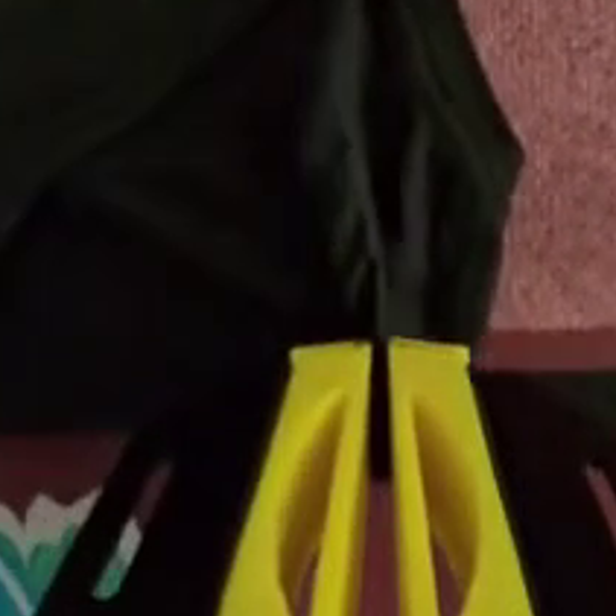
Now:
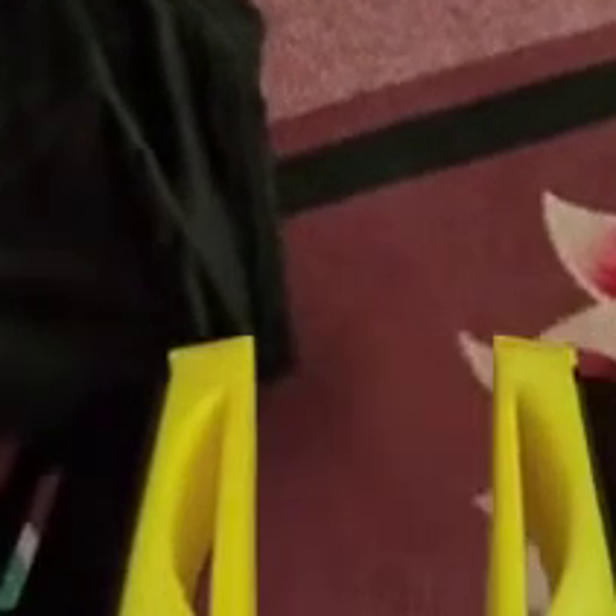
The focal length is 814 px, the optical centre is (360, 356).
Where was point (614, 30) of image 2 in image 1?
out of view
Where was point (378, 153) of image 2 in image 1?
out of view
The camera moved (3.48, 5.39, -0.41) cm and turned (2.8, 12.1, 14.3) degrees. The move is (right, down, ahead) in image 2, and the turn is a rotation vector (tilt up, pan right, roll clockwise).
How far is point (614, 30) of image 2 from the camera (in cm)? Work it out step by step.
Match in image 1: out of view, so can't triangulate
Depth by eye ≈ 19.3 cm
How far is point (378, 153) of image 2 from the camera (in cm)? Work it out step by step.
Match in image 1: out of view, so can't triangulate
Depth by eye ≈ 20.0 cm
